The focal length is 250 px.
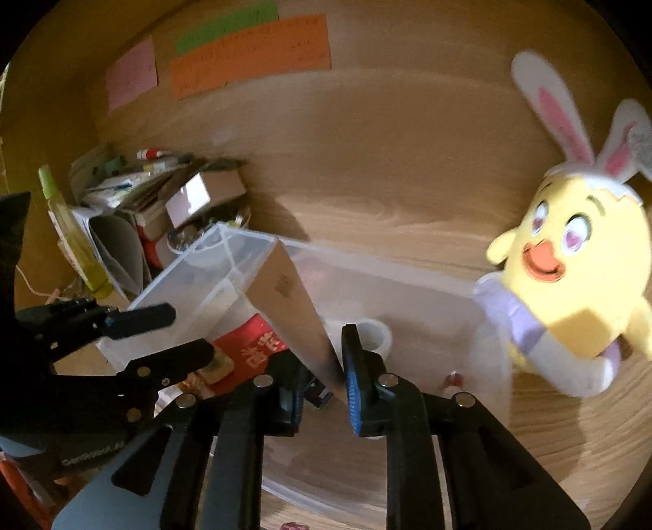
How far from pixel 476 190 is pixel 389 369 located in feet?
0.637

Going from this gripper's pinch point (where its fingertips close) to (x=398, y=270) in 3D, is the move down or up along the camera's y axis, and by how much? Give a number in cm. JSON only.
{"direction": "up", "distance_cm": 3.7}

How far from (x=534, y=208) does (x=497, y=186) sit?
0.188 feet

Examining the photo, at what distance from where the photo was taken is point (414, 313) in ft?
0.655

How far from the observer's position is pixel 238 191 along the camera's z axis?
0.926ft

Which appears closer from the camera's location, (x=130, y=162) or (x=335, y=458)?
(x=335, y=458)

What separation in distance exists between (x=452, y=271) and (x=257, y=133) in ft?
0.925

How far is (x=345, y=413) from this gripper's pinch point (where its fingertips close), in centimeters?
8.1

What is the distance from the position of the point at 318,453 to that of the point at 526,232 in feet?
0.778

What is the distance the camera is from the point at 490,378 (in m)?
0.123

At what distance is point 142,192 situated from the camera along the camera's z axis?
221 millimetres

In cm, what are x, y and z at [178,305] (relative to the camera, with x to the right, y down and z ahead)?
(-12.8, 3.1, 19.8)

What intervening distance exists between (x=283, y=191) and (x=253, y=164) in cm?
5.0

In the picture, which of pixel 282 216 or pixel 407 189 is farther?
pixel 282 216

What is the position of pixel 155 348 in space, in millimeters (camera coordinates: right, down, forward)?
(-139, 65, 170)

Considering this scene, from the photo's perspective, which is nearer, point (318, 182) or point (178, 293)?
point (178, 293)

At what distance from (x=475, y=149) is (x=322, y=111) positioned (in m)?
0.153

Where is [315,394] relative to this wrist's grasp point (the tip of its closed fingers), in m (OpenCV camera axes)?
(-0.006, 0.055, 0.040)

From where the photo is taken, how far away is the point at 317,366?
0.305 ft

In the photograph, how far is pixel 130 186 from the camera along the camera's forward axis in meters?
0.206

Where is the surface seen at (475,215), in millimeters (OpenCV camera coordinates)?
(165, -60, 230)

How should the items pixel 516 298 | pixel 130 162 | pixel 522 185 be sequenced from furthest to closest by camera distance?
1. pixel 130 162
2. pixel 522 185
3. pixel 516 298

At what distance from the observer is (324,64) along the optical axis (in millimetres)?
178

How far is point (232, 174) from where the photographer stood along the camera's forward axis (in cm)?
27.7

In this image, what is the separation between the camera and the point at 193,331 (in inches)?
8.42

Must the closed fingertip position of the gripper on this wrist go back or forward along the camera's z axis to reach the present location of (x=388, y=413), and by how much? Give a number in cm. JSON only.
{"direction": "back", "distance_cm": 6.1}

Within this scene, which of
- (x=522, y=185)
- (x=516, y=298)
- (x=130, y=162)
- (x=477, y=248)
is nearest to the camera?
(x=516, y=298)
